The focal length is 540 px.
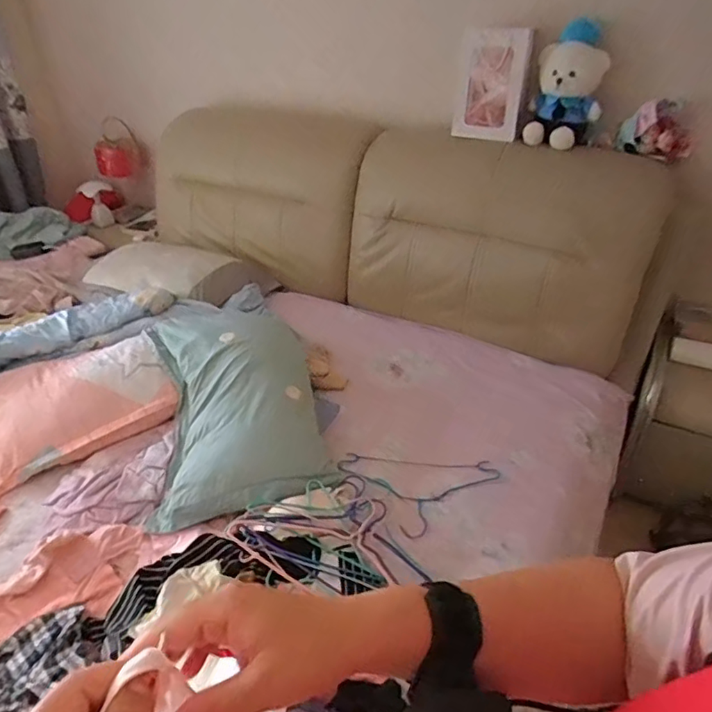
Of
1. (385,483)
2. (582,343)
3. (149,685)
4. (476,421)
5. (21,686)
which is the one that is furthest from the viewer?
(582,343)

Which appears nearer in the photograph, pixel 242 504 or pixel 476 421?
pixel 242 504

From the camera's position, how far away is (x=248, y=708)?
11.51 inches

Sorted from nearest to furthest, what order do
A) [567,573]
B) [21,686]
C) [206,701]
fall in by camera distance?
1. [206,701]
2. [567,573]
3. [21,686]

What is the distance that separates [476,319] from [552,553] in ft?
2.465

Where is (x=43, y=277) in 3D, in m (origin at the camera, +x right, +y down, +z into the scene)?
(-1.185, -0.297, 2.032)

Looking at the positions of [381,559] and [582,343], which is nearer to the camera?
[381,559]

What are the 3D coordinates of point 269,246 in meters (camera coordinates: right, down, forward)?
(-0.321, -0.405, 1.974)

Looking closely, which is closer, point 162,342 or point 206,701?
point 206,701

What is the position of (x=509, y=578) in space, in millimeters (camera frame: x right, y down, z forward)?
(110, 160, 385)

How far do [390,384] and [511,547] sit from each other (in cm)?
58.5

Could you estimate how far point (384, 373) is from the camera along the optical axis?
1611 millimetres

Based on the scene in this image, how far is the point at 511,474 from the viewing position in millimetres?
1271

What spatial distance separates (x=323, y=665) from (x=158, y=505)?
99.3cm

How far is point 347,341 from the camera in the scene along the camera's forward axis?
170.9cm

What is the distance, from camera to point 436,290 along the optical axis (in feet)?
5.679

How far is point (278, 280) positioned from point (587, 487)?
1.240m

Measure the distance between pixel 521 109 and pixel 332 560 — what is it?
132.0 cm

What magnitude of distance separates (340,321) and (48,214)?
1583 millimetres

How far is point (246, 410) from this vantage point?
1271mm

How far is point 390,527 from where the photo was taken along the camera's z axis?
112.4cm

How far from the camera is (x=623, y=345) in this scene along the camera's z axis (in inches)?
68.63

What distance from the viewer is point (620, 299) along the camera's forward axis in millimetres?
1618
